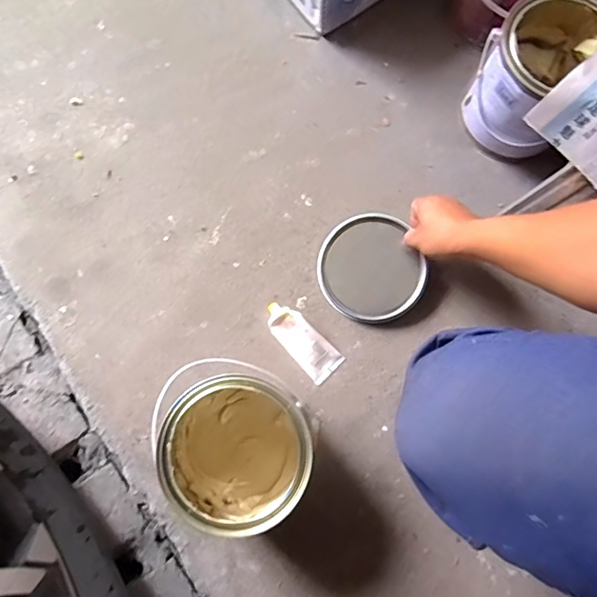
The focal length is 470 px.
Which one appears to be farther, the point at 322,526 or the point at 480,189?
the point at 480,189

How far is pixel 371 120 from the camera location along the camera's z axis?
2.353 ft

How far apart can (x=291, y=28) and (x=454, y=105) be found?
0.283m

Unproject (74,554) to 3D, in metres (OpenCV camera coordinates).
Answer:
(-0.258, 0.295, 0.543)

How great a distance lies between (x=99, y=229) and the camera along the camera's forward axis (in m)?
0.680

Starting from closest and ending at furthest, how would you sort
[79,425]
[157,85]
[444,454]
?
[444,454]
[79,425]
[157,85]

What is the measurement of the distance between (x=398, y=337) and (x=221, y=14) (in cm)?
58.2

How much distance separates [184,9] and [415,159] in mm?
442

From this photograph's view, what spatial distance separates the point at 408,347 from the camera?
64.8 centimetres

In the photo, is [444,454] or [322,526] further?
[322,526]

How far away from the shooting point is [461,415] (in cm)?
32.9

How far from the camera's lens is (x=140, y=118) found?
71.9 centimetres

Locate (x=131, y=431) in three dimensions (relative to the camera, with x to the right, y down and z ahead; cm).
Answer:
(-22.3, 17.7, 62.9)

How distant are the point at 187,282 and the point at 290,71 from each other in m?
0.367

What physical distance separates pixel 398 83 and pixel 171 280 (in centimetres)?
46.3

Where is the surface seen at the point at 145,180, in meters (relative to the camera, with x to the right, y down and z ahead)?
(-0.228, -0.175, 0.698)

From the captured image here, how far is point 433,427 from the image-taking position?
33.8cm

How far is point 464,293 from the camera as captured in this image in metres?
0.658

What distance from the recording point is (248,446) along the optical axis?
611mm

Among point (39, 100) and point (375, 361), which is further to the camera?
point (39, 100)

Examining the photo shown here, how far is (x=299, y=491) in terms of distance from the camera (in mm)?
483

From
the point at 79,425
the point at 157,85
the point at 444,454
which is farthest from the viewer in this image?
the point at 157,85

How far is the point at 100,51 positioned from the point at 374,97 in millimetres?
439
